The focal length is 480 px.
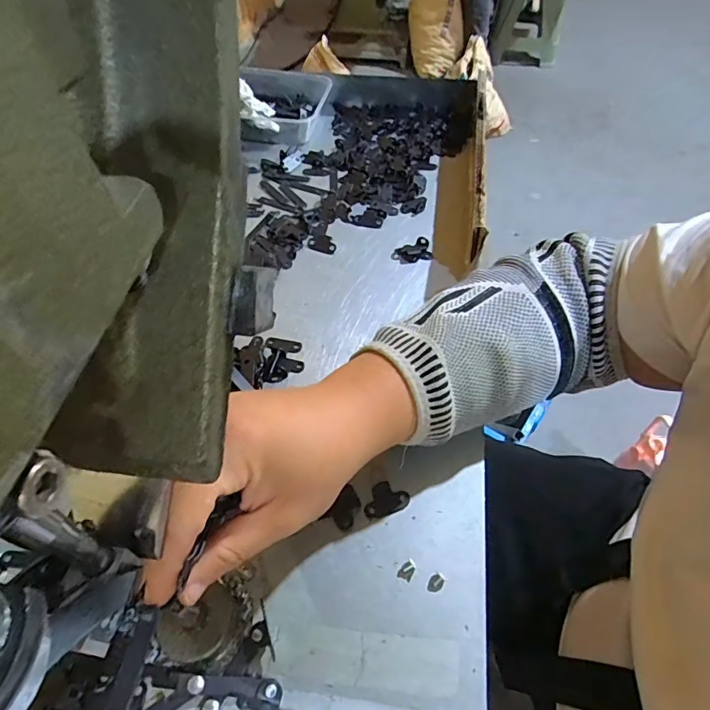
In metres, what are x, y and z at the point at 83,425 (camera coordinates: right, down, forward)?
(-0.085, 0.022, 0.151)

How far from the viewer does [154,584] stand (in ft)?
0.658

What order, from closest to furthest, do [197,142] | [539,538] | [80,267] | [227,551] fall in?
1. [80,267]
2. [197,142]
3. [227,551]
4. [539,538]

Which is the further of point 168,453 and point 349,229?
point 349,229

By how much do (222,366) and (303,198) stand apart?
390 millimetres

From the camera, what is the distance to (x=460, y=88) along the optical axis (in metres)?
0.573

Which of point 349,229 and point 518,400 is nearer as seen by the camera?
point 518,400

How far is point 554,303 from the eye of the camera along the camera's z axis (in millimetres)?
301

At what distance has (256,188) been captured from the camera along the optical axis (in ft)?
1.668

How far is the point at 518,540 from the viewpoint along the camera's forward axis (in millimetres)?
443

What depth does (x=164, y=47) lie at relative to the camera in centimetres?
11.8

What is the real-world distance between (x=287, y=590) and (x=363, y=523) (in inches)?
2.27

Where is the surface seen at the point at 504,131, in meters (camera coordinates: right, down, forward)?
(0.616, -0.923, 1.990)

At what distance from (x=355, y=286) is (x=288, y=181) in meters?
0.173

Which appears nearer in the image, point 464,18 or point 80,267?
point 80,267

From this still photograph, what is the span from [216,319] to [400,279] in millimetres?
306

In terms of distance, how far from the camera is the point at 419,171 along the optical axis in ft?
1.708

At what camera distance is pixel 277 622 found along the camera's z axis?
26.2cm

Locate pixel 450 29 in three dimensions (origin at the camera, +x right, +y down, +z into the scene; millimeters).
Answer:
(478, -1635, 2424)

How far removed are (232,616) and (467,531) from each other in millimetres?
142

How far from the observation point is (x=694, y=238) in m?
0.270

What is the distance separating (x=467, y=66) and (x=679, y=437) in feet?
6.895

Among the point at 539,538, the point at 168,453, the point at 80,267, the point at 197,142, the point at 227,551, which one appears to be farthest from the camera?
the point at 539,538
